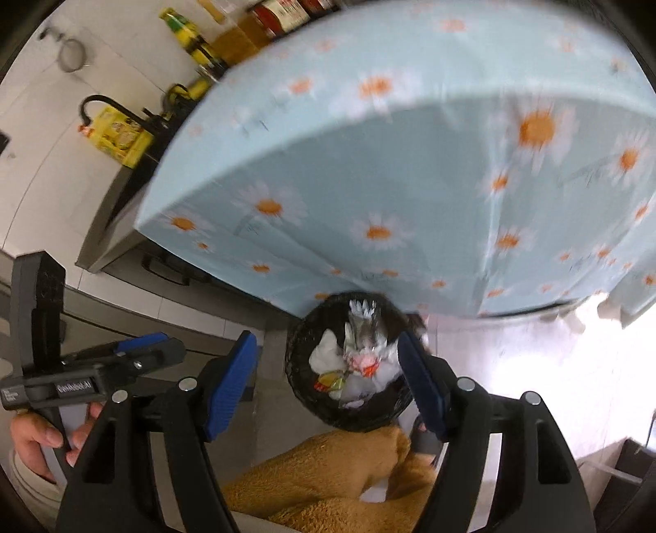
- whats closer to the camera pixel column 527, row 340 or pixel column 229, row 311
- pixel column 527, row 340
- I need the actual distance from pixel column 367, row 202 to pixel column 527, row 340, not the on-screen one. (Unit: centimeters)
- 87.9 cm
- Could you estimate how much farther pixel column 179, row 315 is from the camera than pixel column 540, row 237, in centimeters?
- 59.3 cm
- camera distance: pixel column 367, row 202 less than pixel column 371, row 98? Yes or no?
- no
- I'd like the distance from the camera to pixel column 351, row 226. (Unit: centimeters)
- 21.4 cm
